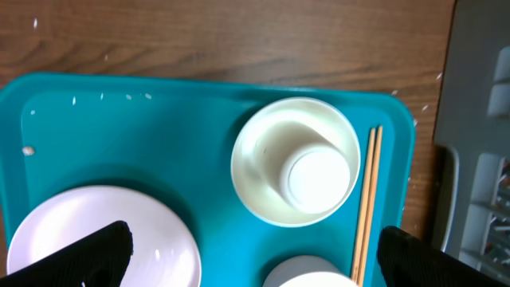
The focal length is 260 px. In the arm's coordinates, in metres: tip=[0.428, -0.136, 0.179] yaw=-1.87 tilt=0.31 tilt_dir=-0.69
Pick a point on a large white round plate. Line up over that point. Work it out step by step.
Large white round plate: at (76, 212)
Spot straight below the gripper: (236, 157)
Gap right in the image ~ -0.160 m
Gap up in the image ~ -0.064 m
Image right, in the arm's axes = (cos(yaw), sin(yaw)) = (cos(-1.87), sin(-1.87)) = (-0.295, -0.956)
Image up, in the arm's axes = (-sin(yaw), cos(yaw)) = (0.956, -0.295)
Move = gap right * image right + gap up * image up = -0.160 * (-0.295, -0.956) + (-0.064) * (0.956, -0.295) = (-0.014, 0.172) m
Target = tip + move = (0.428, -0.136) + (-0.014, 0.172) = (0.414, 0.036) m
Length of the move = sqrt((-0.014)**2 + 0.172**2) = 0.173 m
Lined up before moving (within 0.02 m)? 0.173 >= 0.02, so no
